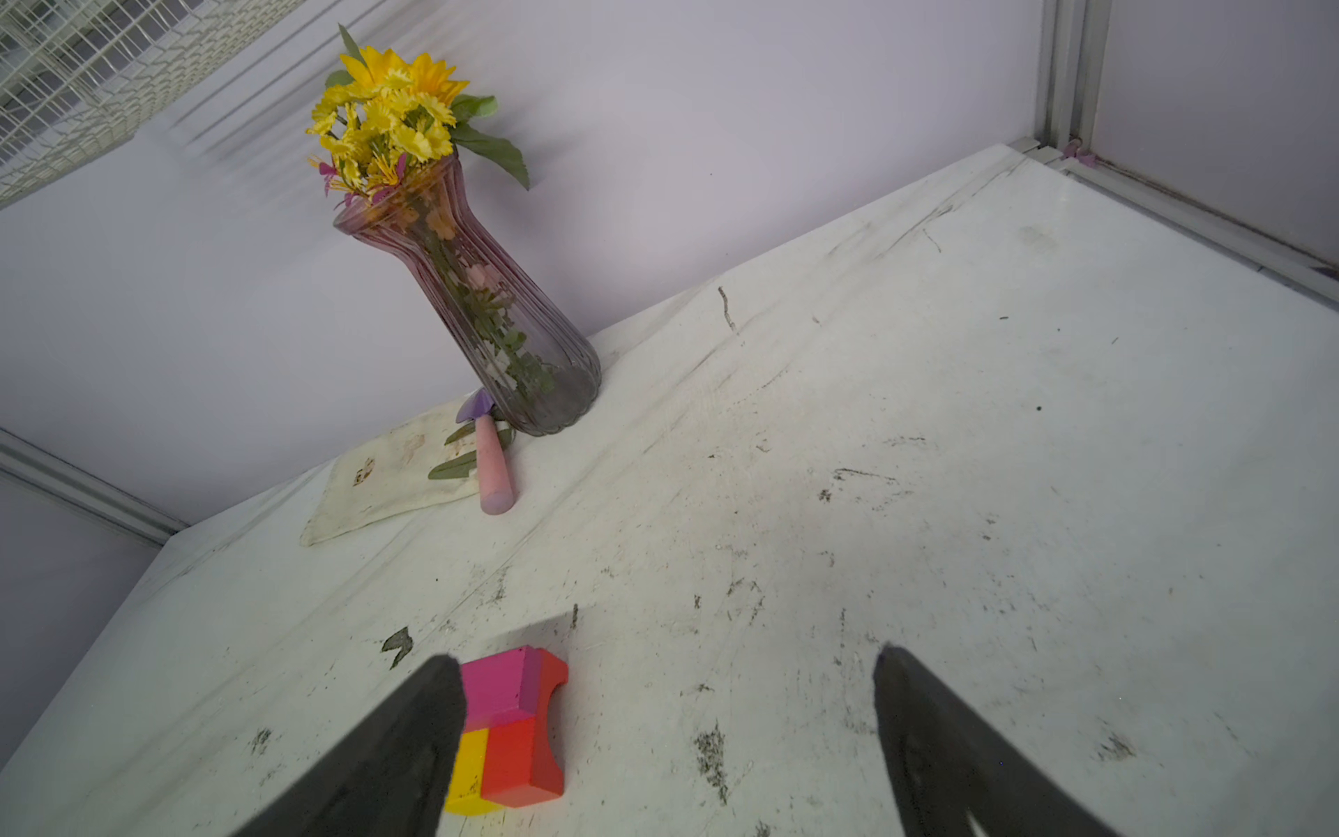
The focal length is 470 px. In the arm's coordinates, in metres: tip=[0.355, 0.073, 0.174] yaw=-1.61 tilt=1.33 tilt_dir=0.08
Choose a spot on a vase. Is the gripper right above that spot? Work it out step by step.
Vase: pixel (532, 358)
Spot straight below the gripper: (826, 815)
Offset right in the image ≈ -0.153 m
Offset up in the image ≈ 0.279 m
Image right, in the arm's axes = (cos(yaw), sin(yaw)) = (cos(-1.61), sin(-1.61)) = (-0.039, -0.999)
Image up, in the arm's axes = (-sin(yaw), cos(yaw)) = (0.999, -0.039)
Move = offset right * image right + offset up * image up = -0.153 * (-0.039, -0.999) + 0.279 * (0.999, -0.039) = (0.285, 0.142) m
Goal = tip + move = (0.355, 0.073) + (0.285, 0.142) = (0.640, 0.215) m
Distance to move = sqrt(0.285^2 + 0.142^2) = 0.318 m
Lined up (within 0.02 m)? 0.318 >= 0.02, so no
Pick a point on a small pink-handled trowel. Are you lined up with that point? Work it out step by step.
Small pink-handled trowel: pixel (476, 411)
Spot straight below the gripper: (826, 815)
Offset right in the image ≈ -0.259 m
Offset up in the image ≈ 0.310 m
Image right, in the arm's axes = (cos(yaw), sin(yaw)) = (cos(-1.61), sin(-1.61)) = (-0.039, -0.999)
Image up, in the arm's axes = (-sin(yaw), cos(yaw)) = (0.999, -0.039)
Move = offset right * image right + offset up * image up = -0.259 * (-0.039, -0.999) + 0.310 * (0.999, -0.039) = (0.320, 0.247) m
Goal = tip + move = (0.355, 0.073) + (0.320, 0.247) = (0.675, 0.320) m
Distance to move = sqrt(0.320^2 + 0.247^2) = 0.404 m
Lined up (within 0.02 m)? 0.404 >= 0.02, so no
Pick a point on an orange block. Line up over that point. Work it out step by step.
Orange block: pixel (523, 774)
Spot straight below the gripper: (826, 815)
Offset right in the image ≈ -0.133 m
Offset up in the image ≈ 0.019 m
Image right, in the arm's axes = (cos(yaw), sin(yaw)) = (cos(-1.61), sin(-1.61)) = (-0.039, -0.999)
Image up, in the arm's axes = (-sin(yaw), cos(yaw)) = (0.999, -0.039)
Move = offset right * image right + offset up * image up = -0.133 * (-0.039, -0.999) + 0.019 * (0.999, -0.039) = (0.024, 0.132) m
Goal = tip + move = (0.355, 0.073) + (0.024, 0.132) = (0.379, 0.205) m
Distance to move = sqrt(0.024^2 + 0.132^2) = 0.134 m
Lined up to begin with (within 0.02 m)? 0.134 >= 0.02, so no
